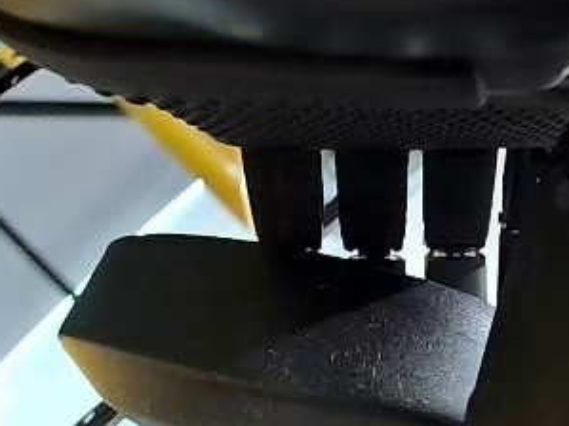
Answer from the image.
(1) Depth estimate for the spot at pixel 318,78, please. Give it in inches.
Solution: 2.4 inches from the camera.
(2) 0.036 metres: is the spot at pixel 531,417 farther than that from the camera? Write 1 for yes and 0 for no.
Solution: 1
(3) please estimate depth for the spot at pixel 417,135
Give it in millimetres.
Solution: I'd estimate 99 millimetres.
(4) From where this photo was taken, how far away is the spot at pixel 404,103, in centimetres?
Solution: That's 6.2 centimetres.
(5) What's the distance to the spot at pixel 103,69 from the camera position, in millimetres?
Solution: Roughly 68 millimetres.
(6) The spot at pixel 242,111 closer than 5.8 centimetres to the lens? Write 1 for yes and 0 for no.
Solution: 0
